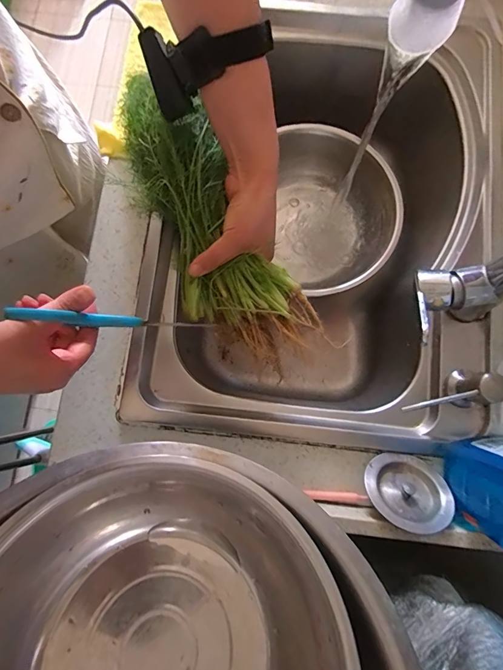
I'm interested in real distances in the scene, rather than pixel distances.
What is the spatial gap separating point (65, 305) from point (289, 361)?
372 mm

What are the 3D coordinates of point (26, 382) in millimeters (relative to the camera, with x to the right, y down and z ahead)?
(-189, 40, 309)

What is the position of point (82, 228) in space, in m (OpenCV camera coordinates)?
(-0.280, -0.177, 0.611)

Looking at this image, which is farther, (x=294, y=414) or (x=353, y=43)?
(x=353, y=43)

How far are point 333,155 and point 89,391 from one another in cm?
49.1

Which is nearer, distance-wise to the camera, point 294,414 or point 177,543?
point 177,543

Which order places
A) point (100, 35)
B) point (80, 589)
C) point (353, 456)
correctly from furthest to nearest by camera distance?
point (100, 35)
point (353, 456)
point (80, 589)

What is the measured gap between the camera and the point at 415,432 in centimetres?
40.9

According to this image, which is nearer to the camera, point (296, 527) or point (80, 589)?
point (296, 527)

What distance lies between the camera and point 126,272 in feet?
1.458

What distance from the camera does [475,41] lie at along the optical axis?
0.479 metres

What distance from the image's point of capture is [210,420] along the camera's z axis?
0.418 m

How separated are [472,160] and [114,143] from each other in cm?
45.4

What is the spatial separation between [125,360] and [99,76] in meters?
1.436

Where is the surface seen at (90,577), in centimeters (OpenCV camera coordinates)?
(-14.2, 21.4, 32.4)

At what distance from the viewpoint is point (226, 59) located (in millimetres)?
309

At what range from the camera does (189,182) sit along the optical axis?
1.222 ft

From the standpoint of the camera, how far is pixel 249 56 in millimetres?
314

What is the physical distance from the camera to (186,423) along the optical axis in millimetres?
415

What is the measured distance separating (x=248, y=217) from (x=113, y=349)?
8.63 inches

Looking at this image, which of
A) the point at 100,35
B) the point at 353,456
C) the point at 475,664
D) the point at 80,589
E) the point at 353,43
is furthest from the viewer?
the point at 100,35

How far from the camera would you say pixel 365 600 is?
268 millimetres

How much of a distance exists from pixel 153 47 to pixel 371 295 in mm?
451
